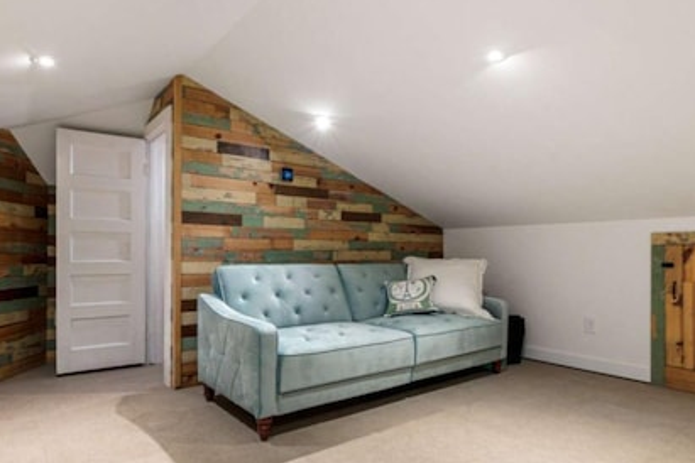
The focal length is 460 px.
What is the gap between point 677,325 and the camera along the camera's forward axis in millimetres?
3417

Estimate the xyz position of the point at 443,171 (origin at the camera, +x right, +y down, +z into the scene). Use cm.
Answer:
(77, -48, 377)

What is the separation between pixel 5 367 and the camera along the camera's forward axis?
11.3 ft

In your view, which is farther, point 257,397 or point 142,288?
point 142,288

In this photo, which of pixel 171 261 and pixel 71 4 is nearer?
pixel 71 4

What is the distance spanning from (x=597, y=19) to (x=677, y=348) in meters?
2.61

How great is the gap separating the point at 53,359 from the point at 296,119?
290cm

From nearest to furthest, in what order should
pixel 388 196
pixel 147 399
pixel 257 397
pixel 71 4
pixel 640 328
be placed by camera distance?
pixel 71 4 → pixel 257 397 → pixel 147 399 → pixel 640 328 → pixel 388 196

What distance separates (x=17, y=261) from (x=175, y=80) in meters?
1.89

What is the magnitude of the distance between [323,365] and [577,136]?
2.03 meters

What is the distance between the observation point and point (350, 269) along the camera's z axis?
3.82 m

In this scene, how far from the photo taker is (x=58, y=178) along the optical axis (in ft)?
11.6

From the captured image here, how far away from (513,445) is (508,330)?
5.69 ft

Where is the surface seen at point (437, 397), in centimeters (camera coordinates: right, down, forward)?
(61, 114, 315)

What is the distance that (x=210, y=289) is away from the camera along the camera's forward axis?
3451mm

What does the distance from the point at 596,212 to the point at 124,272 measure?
3862 millimetres

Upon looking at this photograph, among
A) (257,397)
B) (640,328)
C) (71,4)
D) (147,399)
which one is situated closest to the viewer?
(71,4)

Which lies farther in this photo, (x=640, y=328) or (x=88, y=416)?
(x=640, y=328)

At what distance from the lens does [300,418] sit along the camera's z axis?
2.75 m

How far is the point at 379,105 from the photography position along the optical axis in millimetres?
3152

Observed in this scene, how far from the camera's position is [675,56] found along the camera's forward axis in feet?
6.80

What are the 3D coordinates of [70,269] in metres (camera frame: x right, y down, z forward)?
(-2.17, 0.30, 3.57)

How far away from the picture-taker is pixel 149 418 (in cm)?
271
